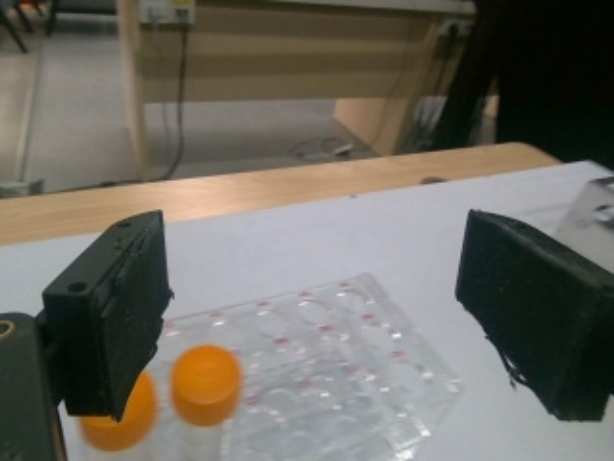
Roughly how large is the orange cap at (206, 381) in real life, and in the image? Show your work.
Real span ~ 2.2 cm
Opposite edges: (206, 346), (206, 425)
Apparent span = 425 - 346 = 79 px
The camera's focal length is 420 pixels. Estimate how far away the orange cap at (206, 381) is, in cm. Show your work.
Distance from the camera = focal length * real span / apparent span = 420 * 2.2 / 79 = 11.7 cm
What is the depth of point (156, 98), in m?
1.445
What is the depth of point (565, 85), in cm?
118.6
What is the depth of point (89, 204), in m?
0.409
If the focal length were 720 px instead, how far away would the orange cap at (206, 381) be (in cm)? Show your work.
Distance from the camera = focal length * real span / apparent span = 720 * 2.2 / 79 = 20.1 cm
